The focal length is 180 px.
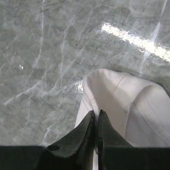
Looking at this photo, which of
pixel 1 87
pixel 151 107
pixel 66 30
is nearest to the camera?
pixel 151 107

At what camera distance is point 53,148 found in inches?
2.96

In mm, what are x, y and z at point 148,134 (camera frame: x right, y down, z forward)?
(57, 44, 153)

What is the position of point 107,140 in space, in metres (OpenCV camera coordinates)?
(0.011, 0.026, 0.083)

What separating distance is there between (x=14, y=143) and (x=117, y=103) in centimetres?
17.8

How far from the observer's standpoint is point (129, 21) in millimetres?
156

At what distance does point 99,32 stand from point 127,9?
33mm

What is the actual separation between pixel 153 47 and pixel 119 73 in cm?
3.6

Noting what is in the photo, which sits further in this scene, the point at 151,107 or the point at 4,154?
the point at 151,107

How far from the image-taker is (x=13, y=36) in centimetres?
23.9

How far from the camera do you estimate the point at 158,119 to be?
147mm

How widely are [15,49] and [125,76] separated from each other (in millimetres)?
154

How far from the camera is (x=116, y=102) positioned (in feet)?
0.531

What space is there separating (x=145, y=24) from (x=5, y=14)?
7.25 inches

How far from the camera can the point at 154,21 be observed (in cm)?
14.5

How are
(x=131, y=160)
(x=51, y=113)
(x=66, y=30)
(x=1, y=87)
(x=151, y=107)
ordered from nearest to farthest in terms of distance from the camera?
(x=131, y=160)
(x=151, y=107)
(x=66, y=30)
(x=51, y=113)
(x=1, y=87)

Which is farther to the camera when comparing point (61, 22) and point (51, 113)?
point (51, 113)

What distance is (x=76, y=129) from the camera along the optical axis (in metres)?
0.101

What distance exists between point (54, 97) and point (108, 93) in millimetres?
75

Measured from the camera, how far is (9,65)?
0.249 meters

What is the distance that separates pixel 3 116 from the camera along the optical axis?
26.9cm

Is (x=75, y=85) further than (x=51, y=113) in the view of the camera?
No

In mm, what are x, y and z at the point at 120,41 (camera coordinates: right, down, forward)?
(33, -40, 162)
